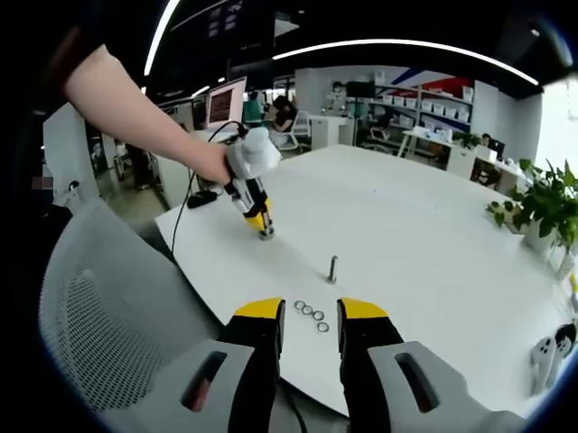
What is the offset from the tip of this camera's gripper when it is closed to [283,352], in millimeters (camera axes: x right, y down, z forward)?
(-40, 131, 82)

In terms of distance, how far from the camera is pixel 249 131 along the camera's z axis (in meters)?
0.260

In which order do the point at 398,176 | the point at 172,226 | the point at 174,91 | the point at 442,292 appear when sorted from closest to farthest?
the point at 442,292, the point at 172,226, the point at 398,176, the point at 174,91

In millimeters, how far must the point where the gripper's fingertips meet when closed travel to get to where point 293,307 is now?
174

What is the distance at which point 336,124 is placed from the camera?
3617 millimetres

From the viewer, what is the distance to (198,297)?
28.4 cm

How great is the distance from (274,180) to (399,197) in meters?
0.455

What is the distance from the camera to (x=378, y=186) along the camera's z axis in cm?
65.4

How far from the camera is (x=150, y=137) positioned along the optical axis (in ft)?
0.643

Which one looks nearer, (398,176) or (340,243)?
(340,243)

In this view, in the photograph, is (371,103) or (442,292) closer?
(442,292)

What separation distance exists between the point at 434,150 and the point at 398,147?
36.76 inches

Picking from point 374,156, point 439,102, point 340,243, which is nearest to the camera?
point 340,243

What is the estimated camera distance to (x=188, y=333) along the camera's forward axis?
0.210 meters

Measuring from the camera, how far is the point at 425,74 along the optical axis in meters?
3.311

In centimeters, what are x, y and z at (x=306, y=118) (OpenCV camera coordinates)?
(5.4, -206.7, 371.9)

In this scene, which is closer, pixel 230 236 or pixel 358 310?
pixel 358 310

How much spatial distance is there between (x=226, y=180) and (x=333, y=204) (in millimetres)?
329

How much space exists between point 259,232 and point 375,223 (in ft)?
0.927

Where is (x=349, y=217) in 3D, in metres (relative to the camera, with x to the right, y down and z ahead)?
(0.116, 0.007, 0.484)

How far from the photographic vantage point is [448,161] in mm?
2164

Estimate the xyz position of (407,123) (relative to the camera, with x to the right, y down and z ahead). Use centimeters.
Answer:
(286.9, -255.5, 428.5)

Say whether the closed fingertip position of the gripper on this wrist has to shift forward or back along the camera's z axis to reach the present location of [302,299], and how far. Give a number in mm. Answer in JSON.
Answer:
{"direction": "forward", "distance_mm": 160}

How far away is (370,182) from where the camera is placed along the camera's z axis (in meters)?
0.685

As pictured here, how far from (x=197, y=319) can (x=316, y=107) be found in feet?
20.725

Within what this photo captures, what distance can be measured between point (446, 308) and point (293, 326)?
0.266 m

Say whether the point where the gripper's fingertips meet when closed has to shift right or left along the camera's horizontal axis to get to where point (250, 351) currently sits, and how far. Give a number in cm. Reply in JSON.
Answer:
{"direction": "left", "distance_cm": 3.1}
